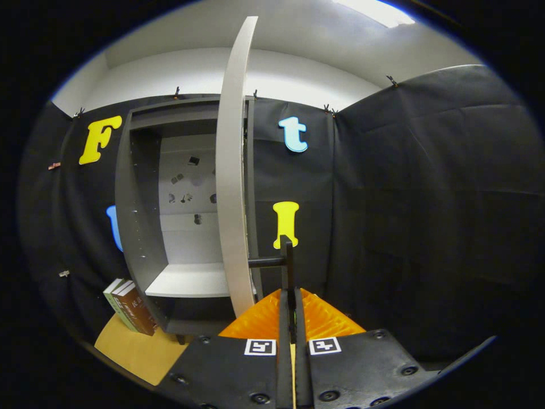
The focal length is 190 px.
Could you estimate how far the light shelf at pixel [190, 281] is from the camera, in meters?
Roughly 0.536 meters.
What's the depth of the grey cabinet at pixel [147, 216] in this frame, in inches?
Roughly 22.4 inches.
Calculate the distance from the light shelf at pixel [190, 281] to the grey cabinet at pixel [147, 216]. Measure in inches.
Roughly 11.9 inches.
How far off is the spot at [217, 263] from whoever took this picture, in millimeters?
Roughly 714 millimeters.
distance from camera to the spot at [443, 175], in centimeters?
Roughly 49.6 centimeters.
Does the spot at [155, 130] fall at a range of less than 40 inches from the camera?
Yes.
